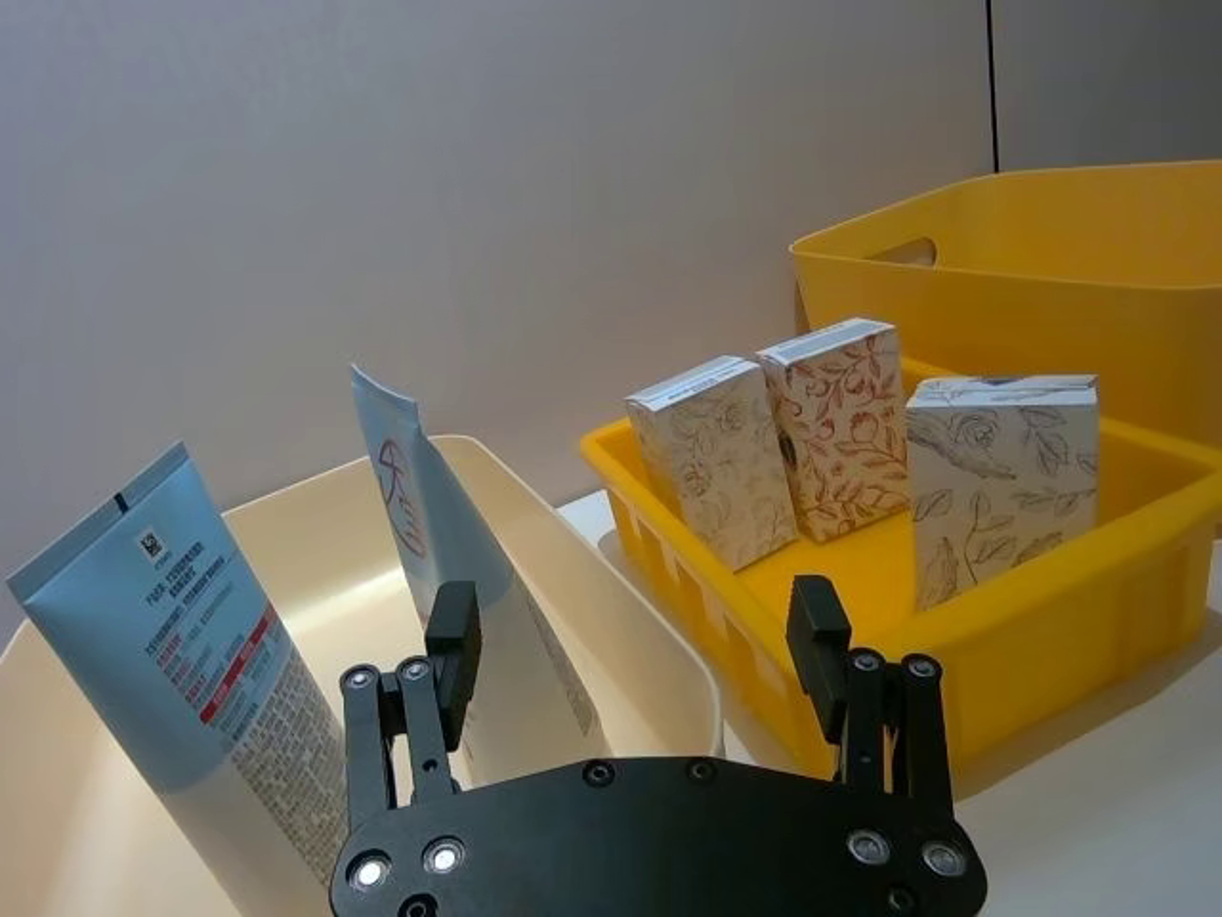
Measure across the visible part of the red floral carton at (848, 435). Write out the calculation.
Real size: about 10.3 cm
Edges: (824, 330), (869, 523)
Size in pixels = sqrt((869 - 824)^2 + (523 - 330)^2) = 198 px
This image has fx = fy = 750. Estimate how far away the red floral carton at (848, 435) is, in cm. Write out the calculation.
Distance from the camera = focal length * real size / size in pixels = 750 * 10.3 / 198 = 39.0 cm
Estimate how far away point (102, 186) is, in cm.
37.3
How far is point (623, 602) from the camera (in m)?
0.275
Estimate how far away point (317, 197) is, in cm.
41.0
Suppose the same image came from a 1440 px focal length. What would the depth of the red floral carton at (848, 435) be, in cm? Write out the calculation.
Distance from the camera = focal length * real size / size in pixels = 1440 * 10.3 / 198 = 74.9 cm
